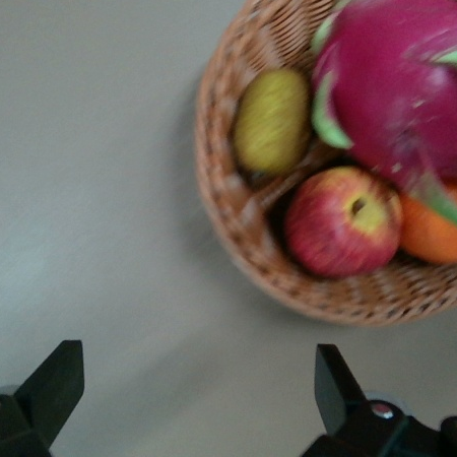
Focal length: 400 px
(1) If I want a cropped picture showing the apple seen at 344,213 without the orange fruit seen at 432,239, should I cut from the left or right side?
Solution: right
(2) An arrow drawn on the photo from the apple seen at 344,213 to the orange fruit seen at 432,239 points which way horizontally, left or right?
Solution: right
